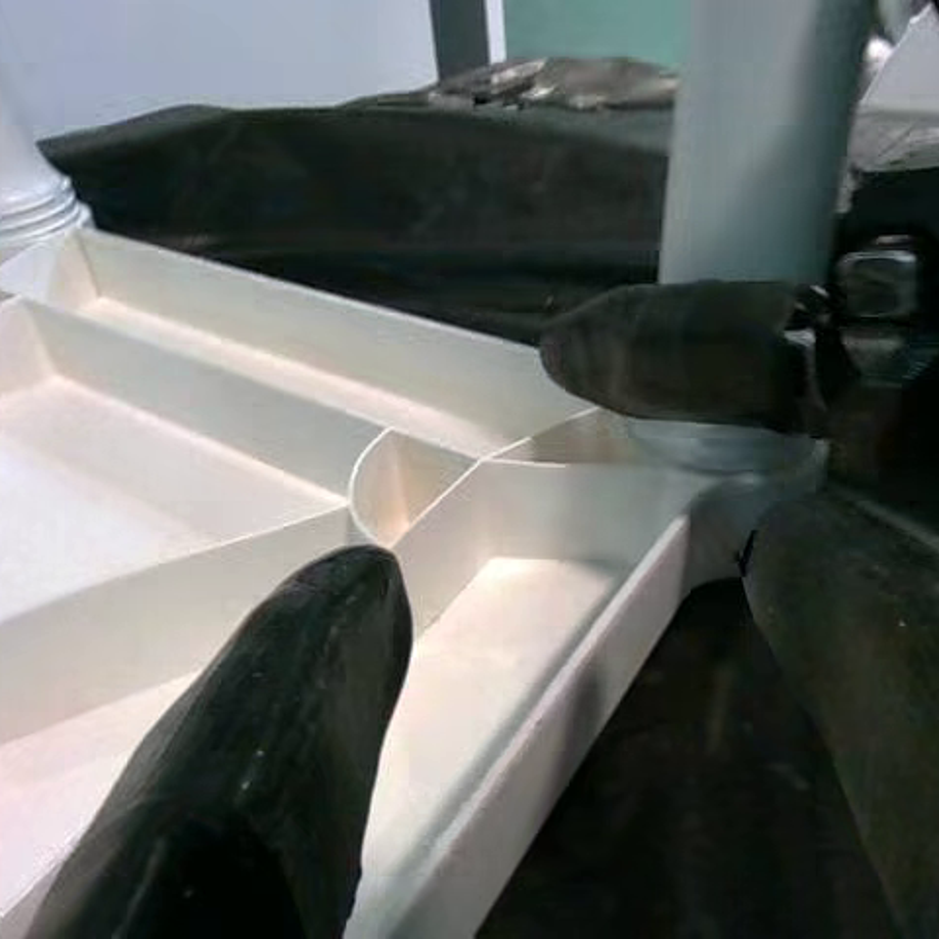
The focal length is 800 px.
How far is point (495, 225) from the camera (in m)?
0.354
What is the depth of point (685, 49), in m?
0.156
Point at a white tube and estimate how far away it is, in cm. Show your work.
Position in the image: (769, 77)
Endpoints: (675, 127), (846, 152)
Apparent span = √((846 − 675)² + (152 − 127)²) = 173 px
True span ≈ 3.3 cm
Depth = focal length × true span ÷ apparent span = 800 × 3.3 ÷ 173 = 15.3 cm
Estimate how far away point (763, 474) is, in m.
0.180
